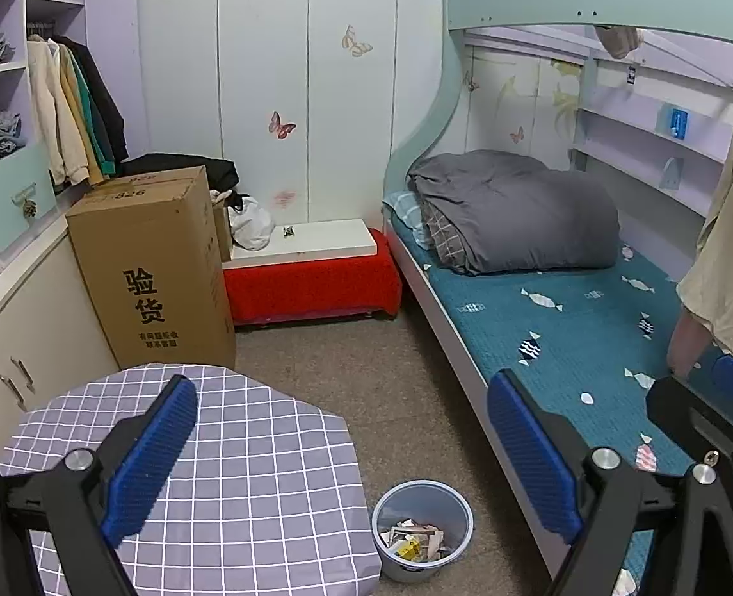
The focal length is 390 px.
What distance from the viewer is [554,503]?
2.93 inches

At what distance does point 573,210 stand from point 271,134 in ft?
4.451

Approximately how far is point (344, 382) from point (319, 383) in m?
0.104

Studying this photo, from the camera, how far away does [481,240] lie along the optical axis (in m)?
1.379

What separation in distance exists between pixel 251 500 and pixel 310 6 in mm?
1769

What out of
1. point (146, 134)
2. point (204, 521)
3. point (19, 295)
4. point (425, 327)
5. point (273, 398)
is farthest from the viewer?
point (425, 327)

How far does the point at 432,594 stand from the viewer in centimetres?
87.1

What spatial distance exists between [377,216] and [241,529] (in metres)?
1.749

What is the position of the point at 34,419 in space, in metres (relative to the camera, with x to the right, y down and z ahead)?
(-0.575, 0.230, 0.484)

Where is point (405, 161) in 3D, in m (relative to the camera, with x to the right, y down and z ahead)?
(0.197, -0.662, 1.833)

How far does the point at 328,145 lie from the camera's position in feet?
5.706

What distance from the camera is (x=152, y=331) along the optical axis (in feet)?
4.133

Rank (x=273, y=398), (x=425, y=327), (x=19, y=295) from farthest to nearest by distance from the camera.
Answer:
(x=425, y=327) → (x=19, y=295) → (x=273, y=398)

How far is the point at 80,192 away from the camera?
115.6 centimetres

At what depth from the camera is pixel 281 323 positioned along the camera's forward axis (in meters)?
1.882

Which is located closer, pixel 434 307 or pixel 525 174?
pixel 434 307

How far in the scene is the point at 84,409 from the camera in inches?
20.82

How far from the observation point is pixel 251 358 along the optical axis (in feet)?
5.504

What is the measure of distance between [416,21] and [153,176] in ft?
4.369

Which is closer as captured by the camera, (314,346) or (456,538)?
(456,538)

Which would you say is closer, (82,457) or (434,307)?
(82,457)

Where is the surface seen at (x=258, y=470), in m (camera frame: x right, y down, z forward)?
(-0.143, 0.238, 0.490)

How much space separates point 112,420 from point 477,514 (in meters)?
1.071
